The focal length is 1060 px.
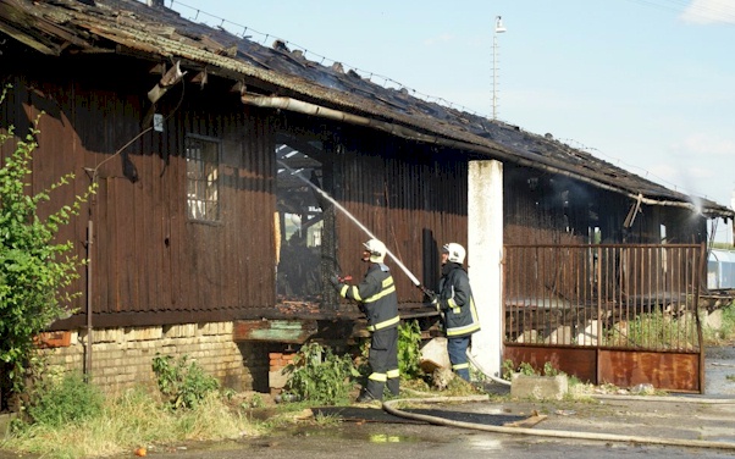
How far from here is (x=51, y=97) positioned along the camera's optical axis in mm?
11047

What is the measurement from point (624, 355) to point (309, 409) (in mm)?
5754

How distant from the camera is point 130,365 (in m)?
12.0

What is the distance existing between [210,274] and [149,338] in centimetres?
135

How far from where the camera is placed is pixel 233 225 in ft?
45.1

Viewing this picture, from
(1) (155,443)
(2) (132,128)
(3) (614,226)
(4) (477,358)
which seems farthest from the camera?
(3) (614,226)

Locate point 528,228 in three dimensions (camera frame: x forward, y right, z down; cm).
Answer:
(2306, 350, -1)

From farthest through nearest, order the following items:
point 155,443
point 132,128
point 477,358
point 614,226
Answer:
point 614,226 > point 477,358 > point 132,128 > point 155,443

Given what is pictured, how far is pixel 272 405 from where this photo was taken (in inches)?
518

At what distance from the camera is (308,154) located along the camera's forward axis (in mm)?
15977

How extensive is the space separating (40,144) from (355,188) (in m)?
6.37

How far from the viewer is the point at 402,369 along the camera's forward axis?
15.2m

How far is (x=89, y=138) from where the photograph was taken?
11500mm

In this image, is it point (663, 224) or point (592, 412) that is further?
point (663, 224)

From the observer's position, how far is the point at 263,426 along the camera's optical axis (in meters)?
11.0

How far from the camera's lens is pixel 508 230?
21.9 metres

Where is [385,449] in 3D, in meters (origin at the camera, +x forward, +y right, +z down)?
(9.71, 0.16, 2.03)

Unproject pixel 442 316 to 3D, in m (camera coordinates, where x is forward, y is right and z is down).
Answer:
(15.88, 1.13, 1.31)

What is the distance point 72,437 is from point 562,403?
6.35 m

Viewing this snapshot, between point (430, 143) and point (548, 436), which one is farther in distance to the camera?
point (430, 143)

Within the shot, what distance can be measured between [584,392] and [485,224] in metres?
3.62

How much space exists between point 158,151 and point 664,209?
2306 cm

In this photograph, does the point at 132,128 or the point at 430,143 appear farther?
the point at 430,143
